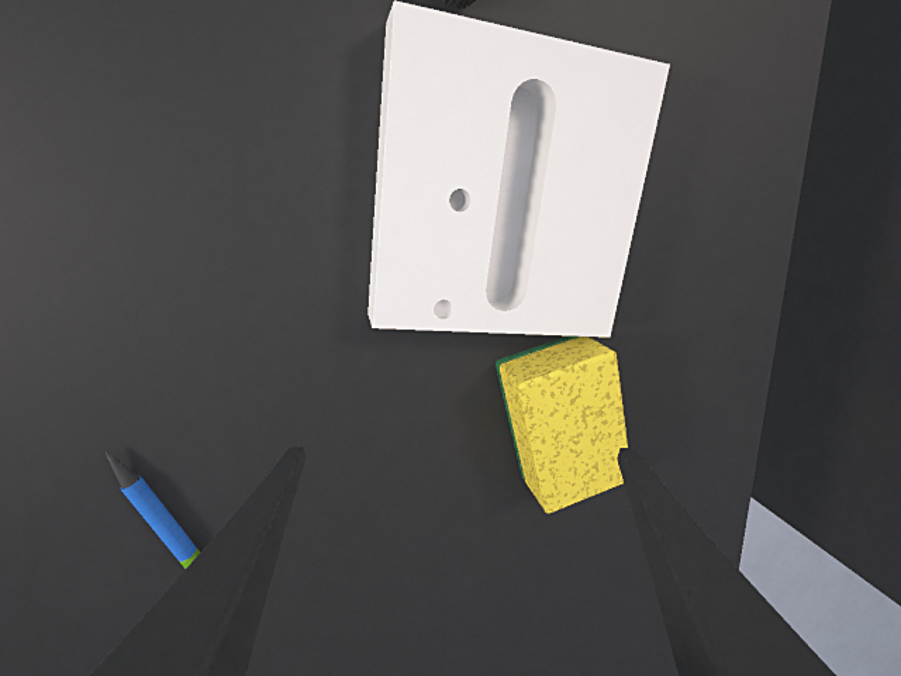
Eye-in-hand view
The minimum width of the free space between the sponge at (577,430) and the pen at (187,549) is 8 in.
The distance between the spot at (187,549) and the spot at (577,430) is 9 in.
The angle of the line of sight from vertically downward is 23°.
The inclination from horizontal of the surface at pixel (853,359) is 90°.
